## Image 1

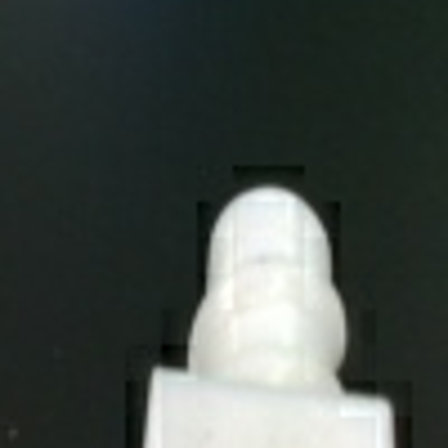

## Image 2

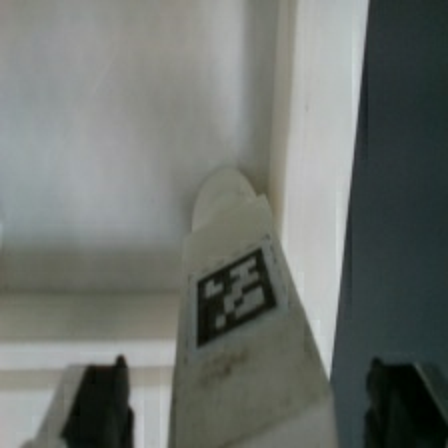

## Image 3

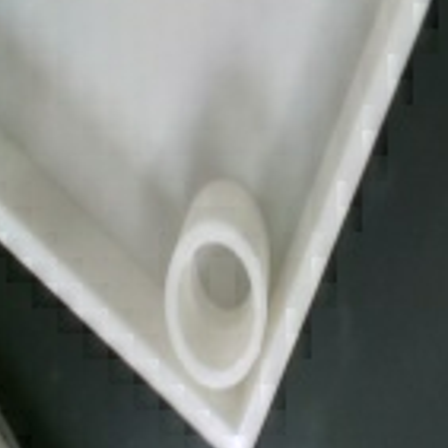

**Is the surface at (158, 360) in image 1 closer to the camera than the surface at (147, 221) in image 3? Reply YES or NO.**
YES.

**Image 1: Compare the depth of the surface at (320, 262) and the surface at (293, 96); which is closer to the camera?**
The surface at (320, 262).

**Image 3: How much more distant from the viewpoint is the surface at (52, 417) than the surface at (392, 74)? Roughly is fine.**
7 centimetres.

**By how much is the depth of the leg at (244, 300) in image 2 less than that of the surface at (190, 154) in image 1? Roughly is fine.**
7 centimetres.

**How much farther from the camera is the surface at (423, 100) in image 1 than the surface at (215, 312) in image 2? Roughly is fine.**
8 centimetres.

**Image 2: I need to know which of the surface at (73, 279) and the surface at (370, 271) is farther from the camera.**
The surface at (370, 271).

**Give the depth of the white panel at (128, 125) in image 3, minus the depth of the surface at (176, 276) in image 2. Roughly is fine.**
3 centimetres.

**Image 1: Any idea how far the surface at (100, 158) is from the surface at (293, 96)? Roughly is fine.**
4 centimetres.

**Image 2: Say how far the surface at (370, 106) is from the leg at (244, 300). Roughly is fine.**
10 centimetres.

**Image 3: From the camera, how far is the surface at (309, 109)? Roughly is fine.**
17 centimetres.

